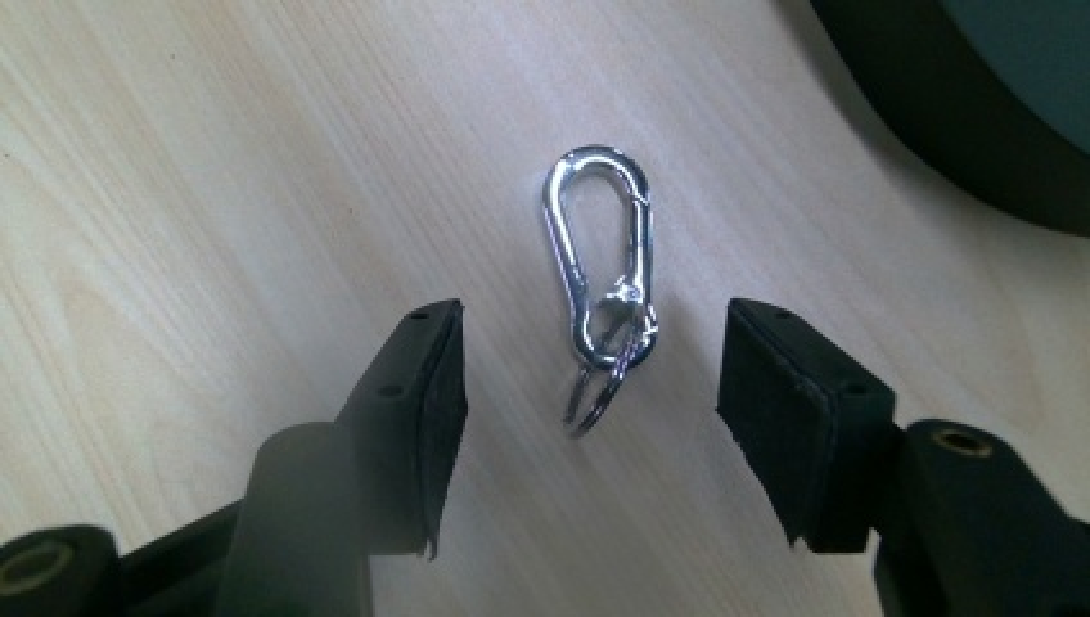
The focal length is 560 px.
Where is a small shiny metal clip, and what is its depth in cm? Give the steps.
Location: (592, 160)
Edges: (591, 146), (615, 392)
Span in the image = √((615 − 591)² + (392 − 146)²) = 247 px
Physical span ≈ 5.5 cm
Depth = focal length × physical span / span in the image = 560 × 5.5 / 247 = 12.5 cm
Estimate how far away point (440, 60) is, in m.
0.125
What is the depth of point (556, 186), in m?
0.124
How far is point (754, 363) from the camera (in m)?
0.087
